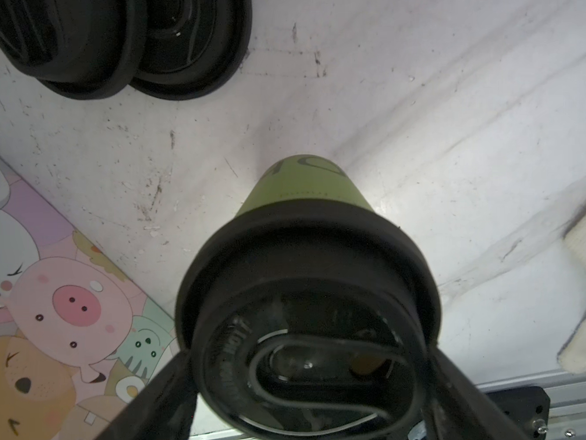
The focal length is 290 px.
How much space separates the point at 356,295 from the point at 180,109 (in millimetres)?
156

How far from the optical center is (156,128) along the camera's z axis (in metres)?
0.183

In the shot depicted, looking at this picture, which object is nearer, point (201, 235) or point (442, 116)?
point (442, 116)

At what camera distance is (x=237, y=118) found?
0.179m

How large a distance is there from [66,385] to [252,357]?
0.459ft

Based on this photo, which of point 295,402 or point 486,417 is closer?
point 486,417

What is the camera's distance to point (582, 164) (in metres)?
0.187

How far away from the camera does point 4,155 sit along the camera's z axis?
194 millimetres

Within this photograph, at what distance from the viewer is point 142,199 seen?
204 mm

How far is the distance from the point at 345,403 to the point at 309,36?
16.2 centimetres

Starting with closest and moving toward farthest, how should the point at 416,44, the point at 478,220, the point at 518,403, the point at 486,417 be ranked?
the point at 486,417 < the point at 416,44 < the point at 478,220 < the point at 518,403

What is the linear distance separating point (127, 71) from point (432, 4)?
16.3cm

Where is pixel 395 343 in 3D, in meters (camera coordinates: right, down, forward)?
(0.027, 0.030, 0.080)

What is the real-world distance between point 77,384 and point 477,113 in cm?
27.0

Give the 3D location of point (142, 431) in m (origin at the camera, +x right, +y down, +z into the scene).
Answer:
(-0.034, 0.044, 0.071)

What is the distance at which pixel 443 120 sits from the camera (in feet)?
0.580

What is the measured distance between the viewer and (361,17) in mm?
154

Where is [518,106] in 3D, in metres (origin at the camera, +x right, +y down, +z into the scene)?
(0.140, -0.065, 0.172)

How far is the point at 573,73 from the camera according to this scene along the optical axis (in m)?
0.163

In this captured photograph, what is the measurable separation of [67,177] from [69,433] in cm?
13.6

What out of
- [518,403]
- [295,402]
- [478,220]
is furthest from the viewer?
[518,403]

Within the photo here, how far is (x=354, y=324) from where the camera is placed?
0.078m

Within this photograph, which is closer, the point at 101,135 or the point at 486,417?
the point at 486,417
